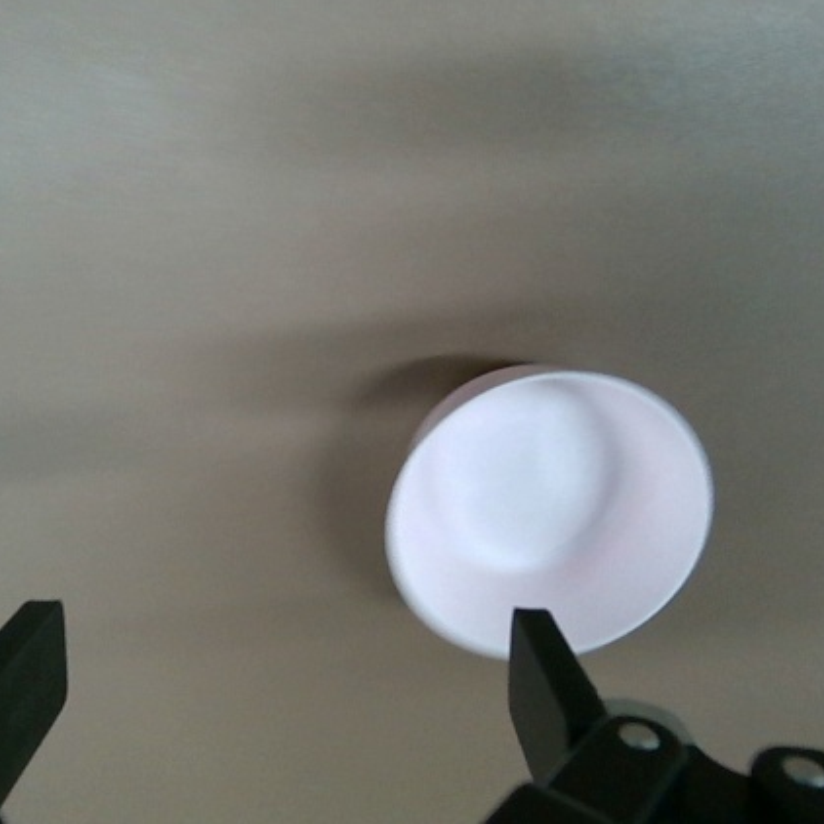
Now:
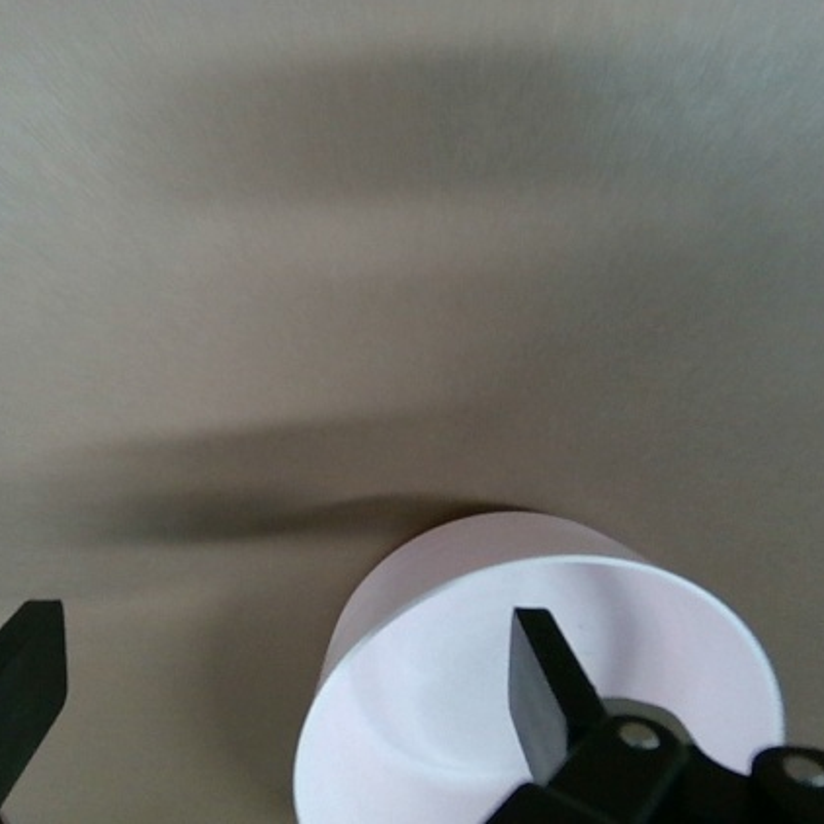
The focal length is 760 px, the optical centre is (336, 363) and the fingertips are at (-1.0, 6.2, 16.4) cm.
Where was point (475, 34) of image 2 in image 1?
[500, 39]
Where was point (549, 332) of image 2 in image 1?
[554, 243]
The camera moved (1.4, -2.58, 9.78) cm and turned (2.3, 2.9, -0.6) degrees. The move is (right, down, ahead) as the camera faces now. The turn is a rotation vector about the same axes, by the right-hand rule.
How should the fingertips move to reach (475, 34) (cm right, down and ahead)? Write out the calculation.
In image 1: (500, 39)
Lens distortion: small
With the camera's turn undone = (500, 39) rotated by (-2.3, -2.9, 0.6) degrees = (461, 79)
Shift in y = 79 - 34 = 45 px
Pixels from centre = 79 - 363 = -284 px
Depth = (focal length * move down - pixels from centre * move ahead) / shift = (760 * (-2.58) - (-284) * 9.78) / 45 = (-1960.8 - (-2777.52)) / 45 = 816.72 / 45 = 18.1 cm
Right of the camera = (x - centre x) * depth / focal length = (475 - 336) * 18.1 / 760 = 3.3 cm
Down from the camera = (y - centre y) * depth / focal length = (34 - 363) * 18.1 / 760 = -7.8 cm
Offset = (right, down, depth) - fingertips = (3.3, -7.8, 18.1) - (-1.0, 6.2, 16.4) = (4.3, -14.0, 1.7) cm
If I closed now, would that point be between the fingertips? no
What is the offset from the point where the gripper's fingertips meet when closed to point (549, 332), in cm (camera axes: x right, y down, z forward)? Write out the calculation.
In image 1: (554, 243)
Lens distortion: small
With the camera's turn undone = (554, 243) rotated by (-2.3, -2.9, 0.6) degrees = (513, 277)
Shift in y = 277 - 332 = -55 px
Pixels from centre = 277 - 363 = -86 px
Depth = (focal length * move down - pixels from centre * move ahead) / shift = (760 * (-2.58) - (-86) * 9.78) / (-55) = (-1960.8 - (-841.08)) / (-55) = -1119.72 / (-55) = 20.4 cm
Right of the camera = (x - centre x) * depth / focal length = (549 - 336) * 20.4 / 760 = 5.7 cm
Down from the camera = (y - centre y) * depth / focal length = (332 - 363) * 20.4 / 760 = -0.8 cm
Offset = (right, down, depth) - fingertips = (5.7, -0.8, 20.4) - (-1.0, 6.2, 16.4) = (6.7, -7.0, 4.0) cm
If I closed now, would that point be between the fingertips? no
